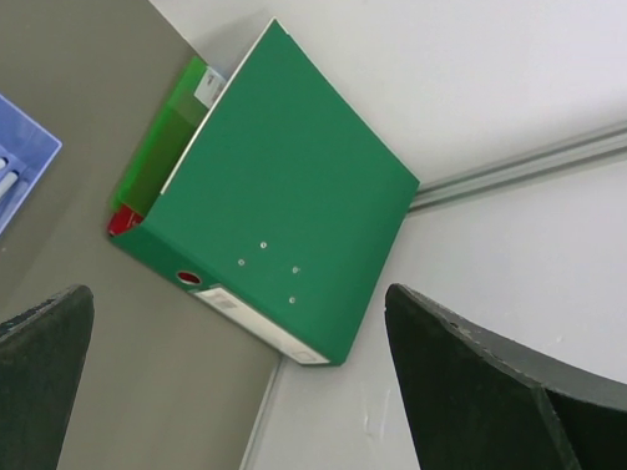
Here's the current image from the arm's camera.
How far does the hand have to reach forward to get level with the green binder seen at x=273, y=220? 27.7 cm
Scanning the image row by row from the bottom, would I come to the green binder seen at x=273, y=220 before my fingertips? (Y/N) N
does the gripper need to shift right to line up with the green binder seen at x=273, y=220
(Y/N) Y
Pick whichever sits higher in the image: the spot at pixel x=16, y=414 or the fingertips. the fingertips
